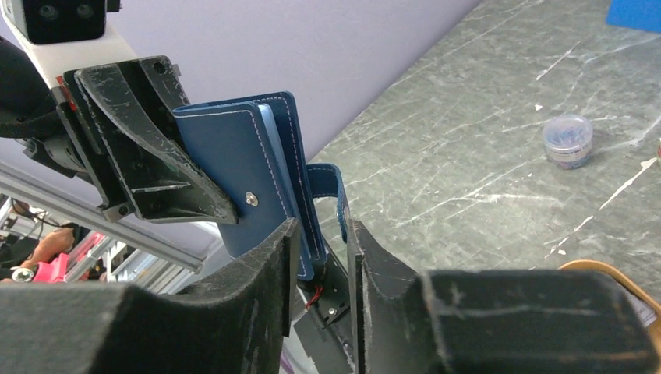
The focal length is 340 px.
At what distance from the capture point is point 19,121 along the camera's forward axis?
9.23 inches

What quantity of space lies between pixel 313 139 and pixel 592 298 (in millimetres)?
792

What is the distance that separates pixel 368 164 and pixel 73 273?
110.2 cm

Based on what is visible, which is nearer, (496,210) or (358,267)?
(358,267)

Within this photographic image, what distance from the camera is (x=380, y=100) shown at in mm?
798

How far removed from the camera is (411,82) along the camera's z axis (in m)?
0.78

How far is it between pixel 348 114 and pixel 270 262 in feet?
2.46

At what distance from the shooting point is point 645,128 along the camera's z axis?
46.5 cm

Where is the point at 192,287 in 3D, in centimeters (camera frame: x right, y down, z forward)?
(-3.4, 2.4, 7.9)

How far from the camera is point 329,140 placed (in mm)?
830

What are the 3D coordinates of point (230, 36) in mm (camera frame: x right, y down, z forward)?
(-194, -273, 615)

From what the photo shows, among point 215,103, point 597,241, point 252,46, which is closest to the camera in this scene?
point 215,103

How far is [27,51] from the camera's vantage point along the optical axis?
19.4 centimetres

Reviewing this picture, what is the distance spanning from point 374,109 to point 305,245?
0.65 metres

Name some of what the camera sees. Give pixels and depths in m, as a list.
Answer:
- blue card holder [229,167]: 0.180 m
- jar [567,140]: 0.462 m

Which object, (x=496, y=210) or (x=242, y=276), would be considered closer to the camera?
(x=242, y=276)

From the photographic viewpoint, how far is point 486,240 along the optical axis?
49.9 cm

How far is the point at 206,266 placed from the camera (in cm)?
81.1
